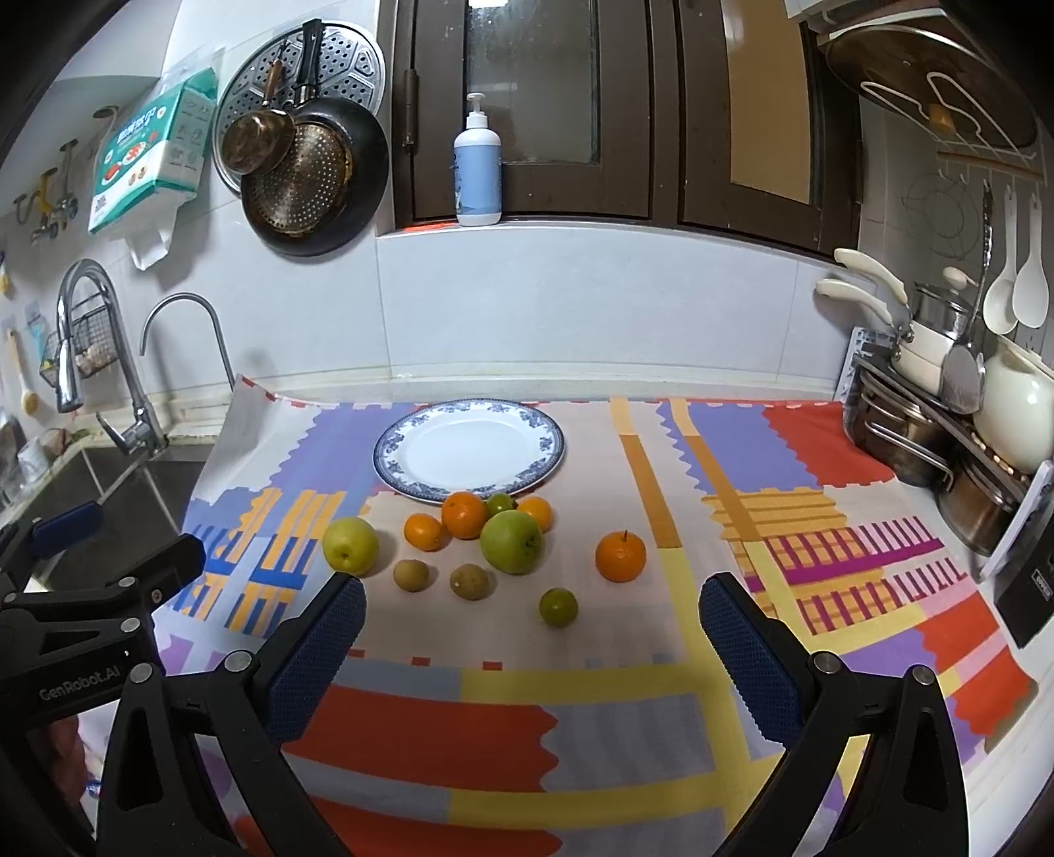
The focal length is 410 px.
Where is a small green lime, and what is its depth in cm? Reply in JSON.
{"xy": [558, 607], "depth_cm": 26.7}
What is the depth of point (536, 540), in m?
0.310
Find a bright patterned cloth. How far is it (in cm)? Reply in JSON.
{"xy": [593, 726], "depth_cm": 20.9}
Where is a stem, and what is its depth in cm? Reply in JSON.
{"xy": [626, 536], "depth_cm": 30.1}
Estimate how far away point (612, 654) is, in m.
0.254
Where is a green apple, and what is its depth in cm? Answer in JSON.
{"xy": [512, 542], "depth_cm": 29.7}
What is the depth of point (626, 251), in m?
0.460
